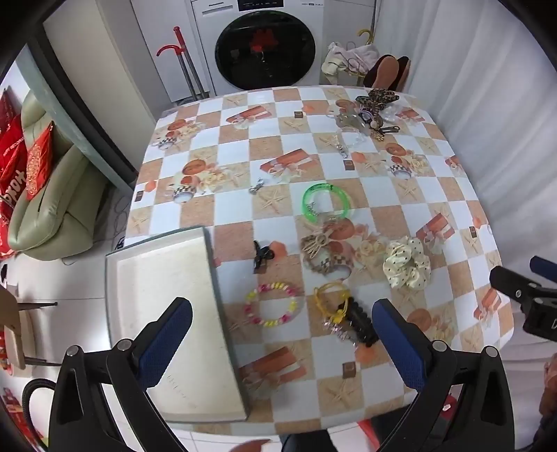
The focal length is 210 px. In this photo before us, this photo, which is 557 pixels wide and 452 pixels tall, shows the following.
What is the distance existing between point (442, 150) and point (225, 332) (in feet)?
2.024

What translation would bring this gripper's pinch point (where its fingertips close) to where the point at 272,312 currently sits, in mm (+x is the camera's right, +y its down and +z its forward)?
(-12, 72, 162)

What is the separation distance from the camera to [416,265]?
0.292m

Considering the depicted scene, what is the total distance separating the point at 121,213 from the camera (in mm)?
1022

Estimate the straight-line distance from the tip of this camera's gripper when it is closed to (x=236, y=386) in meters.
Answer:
0.188

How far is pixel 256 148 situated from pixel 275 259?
23.2 cm

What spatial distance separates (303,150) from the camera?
397 millimetres

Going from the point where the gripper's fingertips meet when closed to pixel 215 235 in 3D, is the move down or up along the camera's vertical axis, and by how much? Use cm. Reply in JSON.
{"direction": "up", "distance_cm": 3.9}

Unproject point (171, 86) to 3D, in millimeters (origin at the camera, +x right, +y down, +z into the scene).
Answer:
(-594, -822, 832)

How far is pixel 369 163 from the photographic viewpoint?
1.253 feet

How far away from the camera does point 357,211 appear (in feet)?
1.133

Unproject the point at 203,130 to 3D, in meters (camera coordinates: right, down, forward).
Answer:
(-0.181, -0.252, 0.434)

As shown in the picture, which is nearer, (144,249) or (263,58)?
(144,249)

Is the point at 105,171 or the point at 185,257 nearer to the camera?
the point at 185,257

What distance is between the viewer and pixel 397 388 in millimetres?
233

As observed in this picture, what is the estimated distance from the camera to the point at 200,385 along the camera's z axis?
0.807 ft

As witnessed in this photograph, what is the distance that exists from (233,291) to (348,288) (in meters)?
0.169

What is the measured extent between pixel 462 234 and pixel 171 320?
48.4cm

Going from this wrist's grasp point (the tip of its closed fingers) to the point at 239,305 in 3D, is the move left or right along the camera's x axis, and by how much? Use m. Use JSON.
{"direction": "left", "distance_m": 0.060}

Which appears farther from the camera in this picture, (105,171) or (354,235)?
(105,171)

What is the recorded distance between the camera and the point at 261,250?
31.3cm

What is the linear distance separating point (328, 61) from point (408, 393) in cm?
114.0

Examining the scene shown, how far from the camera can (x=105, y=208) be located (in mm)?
1042

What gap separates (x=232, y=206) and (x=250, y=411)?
1.090 ft

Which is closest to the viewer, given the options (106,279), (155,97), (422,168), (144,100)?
(106,279)

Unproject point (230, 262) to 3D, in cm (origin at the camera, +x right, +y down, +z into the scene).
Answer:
(-7.8, 3.8, 32.3)

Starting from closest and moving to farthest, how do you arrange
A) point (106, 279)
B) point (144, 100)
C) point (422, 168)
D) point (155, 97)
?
point (106, 279)
point (422, 168)
point (144, 100)
point (155, 97)
